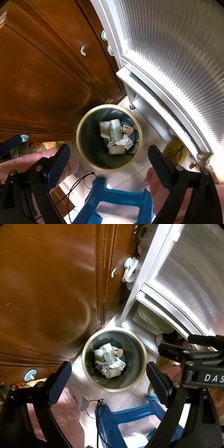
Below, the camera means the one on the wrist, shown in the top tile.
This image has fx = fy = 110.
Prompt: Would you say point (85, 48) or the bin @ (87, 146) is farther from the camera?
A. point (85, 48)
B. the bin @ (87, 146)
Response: B

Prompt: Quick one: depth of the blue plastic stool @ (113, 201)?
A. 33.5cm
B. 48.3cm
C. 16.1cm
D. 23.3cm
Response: A

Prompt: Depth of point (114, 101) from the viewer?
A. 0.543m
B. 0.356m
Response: A

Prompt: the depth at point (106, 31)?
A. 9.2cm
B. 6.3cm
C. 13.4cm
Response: C

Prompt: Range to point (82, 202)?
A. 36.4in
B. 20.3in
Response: B

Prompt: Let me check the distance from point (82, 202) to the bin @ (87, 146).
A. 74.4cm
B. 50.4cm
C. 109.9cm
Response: B

